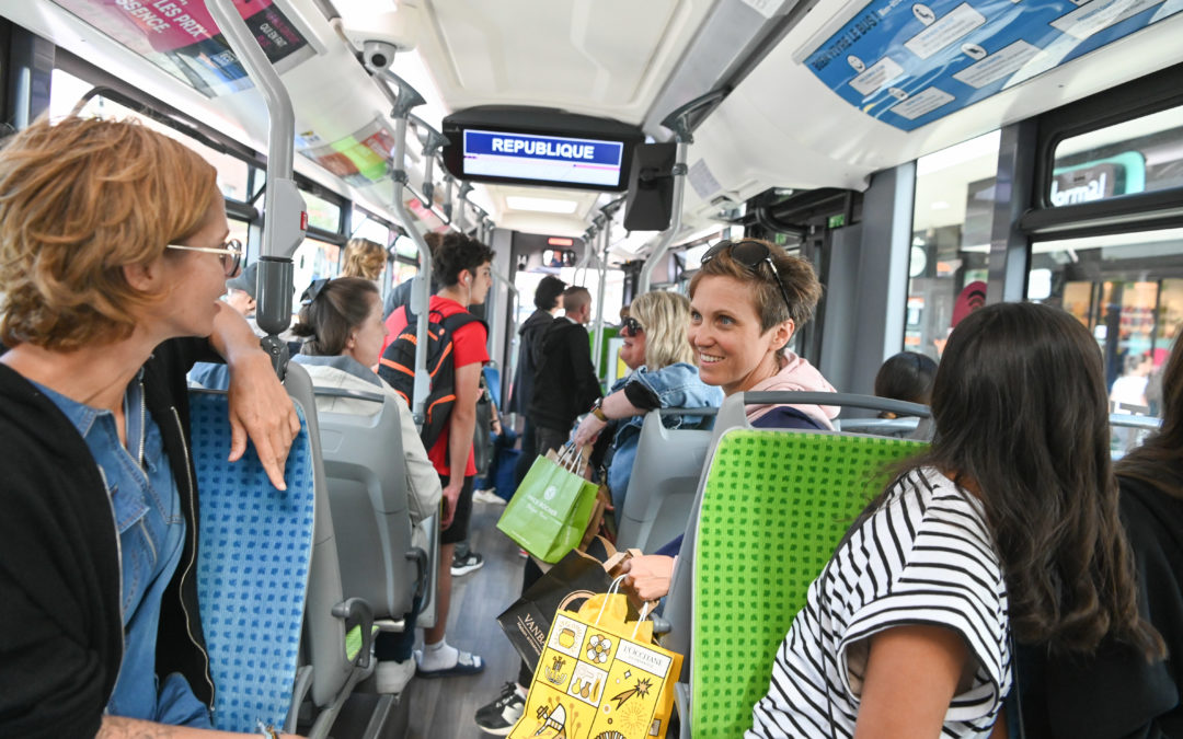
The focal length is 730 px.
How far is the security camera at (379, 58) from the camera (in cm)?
323.0
